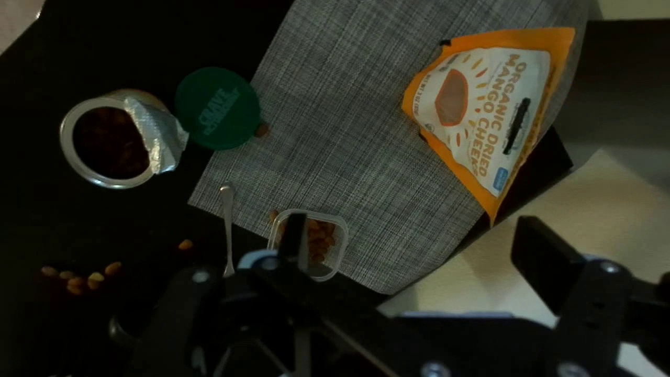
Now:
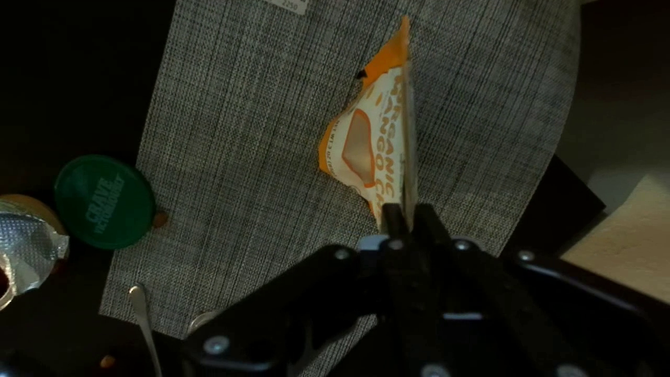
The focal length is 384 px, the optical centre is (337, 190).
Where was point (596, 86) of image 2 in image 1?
[587, 81]
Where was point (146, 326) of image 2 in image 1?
[229, 218]
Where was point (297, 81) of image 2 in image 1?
[395, 38]
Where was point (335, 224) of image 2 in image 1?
[394, 154]
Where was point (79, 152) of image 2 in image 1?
[204, 62]
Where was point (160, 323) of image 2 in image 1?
[238, 216]
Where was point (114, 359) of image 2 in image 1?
[192, 243]
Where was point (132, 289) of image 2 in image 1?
[223, 187]
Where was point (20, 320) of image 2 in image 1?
[111, 202]
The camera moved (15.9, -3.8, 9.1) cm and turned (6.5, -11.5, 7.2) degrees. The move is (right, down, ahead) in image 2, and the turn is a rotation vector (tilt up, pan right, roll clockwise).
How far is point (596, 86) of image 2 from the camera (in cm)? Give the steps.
Same point in image 1: (587, 81)
Lens distortion: small
With the camera's turn undone = (587, 81) rotated by (-6.5, 11.5, -7.2) degrees = (687, 73)
Disparity in x = 687 − 596 = 91 px
Pixels from centre = 687 − 337 = 350 px
Depth = (focal length × move right − pixels from centre × move ahead) ÷ disparity = (384 × 15.9 − 350 × 9.1) ÷ 91 = (6105.6 − 3185) ÷ 91 = 2920.6 ÷ 91 = 32.1 cm
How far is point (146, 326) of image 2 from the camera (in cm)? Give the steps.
Same point in image 1: (229, 218)
Lens distortion: small
With the camera's turn undone = (229, 218) rotated by (-6.5, 11.5, -7.2) degrees = (314, 269)
Disparity in x = 314 − 146 = 168 px
Pixels from centre = 314 − 337 = -23 px
Depth = (focal length × move right − pixels from centre × move ahead) ÷ disparity = (384 × 15.9 − (-23) × 9.1) ÷ 168 = (6105.6 − (-209.3)) ÷ 168 = 6314.9 ÷ 168 = 37.6 cm
